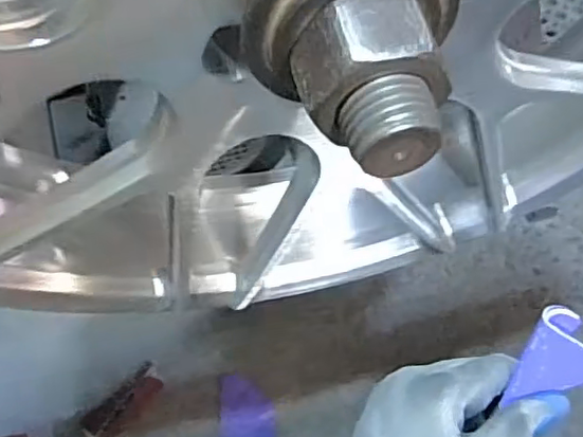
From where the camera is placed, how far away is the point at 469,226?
49.1 cm

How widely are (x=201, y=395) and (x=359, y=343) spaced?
0.739 feet

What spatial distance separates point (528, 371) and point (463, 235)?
152 millimetres

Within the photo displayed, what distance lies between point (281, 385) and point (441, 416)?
1.868 ft

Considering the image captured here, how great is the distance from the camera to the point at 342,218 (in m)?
0.504

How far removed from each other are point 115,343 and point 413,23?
75.4 cm

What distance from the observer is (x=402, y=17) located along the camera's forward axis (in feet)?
0.815

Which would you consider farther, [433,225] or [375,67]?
[433,225]

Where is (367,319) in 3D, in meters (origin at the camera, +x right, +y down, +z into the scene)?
(0.106, 0.140, 0.911)

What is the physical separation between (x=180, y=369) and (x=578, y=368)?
2.097ft

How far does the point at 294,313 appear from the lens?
911mm

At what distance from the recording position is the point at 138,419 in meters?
0.875

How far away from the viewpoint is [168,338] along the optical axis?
35.37 inches

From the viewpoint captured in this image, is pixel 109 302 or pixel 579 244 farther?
pixel 579 244

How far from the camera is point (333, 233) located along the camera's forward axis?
1.659ft

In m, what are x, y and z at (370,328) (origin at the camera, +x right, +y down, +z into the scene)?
(0.111, 0.154, 0.911)

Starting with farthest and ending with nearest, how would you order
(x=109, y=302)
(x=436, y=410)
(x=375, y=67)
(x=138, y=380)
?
(x=138, y=380), (x=109, y=302), (x=436, y=410), (x=375, y=67)

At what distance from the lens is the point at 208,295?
478 millimetres

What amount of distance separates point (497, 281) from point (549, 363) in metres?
0.604

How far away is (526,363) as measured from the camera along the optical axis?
363mm

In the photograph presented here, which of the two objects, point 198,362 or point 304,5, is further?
point 198,362

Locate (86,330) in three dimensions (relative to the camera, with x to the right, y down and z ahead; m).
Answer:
(-0.275, 0.153, 0.920)

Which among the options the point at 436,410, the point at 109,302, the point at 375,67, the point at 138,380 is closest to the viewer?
the point at 375,67
